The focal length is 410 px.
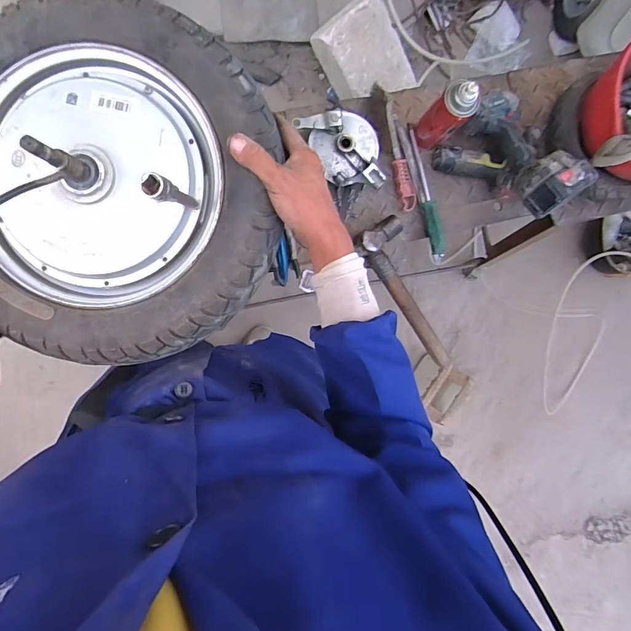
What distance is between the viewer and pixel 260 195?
0.420m

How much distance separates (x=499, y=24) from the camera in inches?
60.46

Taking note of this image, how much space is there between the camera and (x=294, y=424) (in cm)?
33.5

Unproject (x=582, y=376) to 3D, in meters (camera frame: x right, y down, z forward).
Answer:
(1.220, 0.279, 1.857)

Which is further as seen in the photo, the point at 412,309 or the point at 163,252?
the point at 412,309

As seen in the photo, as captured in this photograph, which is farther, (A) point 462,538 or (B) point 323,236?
(B) point 323,236

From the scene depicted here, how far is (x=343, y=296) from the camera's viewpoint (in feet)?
1.364

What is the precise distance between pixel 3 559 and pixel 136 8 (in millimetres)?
484

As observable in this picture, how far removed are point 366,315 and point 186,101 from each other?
0.293m

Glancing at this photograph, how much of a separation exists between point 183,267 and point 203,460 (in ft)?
0.728

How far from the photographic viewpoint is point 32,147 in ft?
1.082

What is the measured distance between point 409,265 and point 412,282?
0.079 meters

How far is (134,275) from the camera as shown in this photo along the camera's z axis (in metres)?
0.444

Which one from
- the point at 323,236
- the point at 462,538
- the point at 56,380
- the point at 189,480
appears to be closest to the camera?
the point at 189,480

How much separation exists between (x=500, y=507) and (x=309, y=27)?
221.4 cm

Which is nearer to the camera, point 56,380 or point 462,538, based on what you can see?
point 462,538

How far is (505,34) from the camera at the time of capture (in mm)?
1532

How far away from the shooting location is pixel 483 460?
1.907 m

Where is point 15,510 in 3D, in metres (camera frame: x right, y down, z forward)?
(-0.197, 0.128, 0.268)

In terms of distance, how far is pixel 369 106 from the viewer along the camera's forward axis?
2.518 feet

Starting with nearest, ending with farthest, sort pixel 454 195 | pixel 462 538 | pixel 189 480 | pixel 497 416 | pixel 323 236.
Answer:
pixel 189 480, pixel 462 538, pixel 323 236, pixel 454 195, pixel 497 416

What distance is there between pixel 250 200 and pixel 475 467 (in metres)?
1.909

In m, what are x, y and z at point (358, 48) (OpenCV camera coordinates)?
(0.129, -0.805, 1.225)
